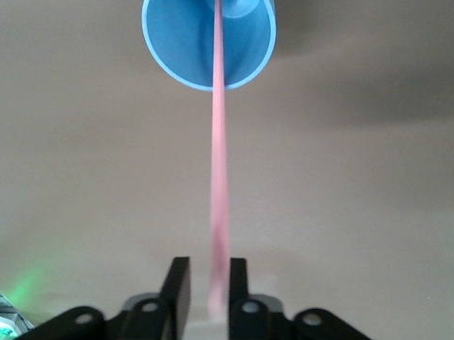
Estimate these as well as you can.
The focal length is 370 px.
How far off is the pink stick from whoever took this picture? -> 7.1 inches
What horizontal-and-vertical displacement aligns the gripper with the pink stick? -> Right: 0.1 inches, up: 1.4 inches
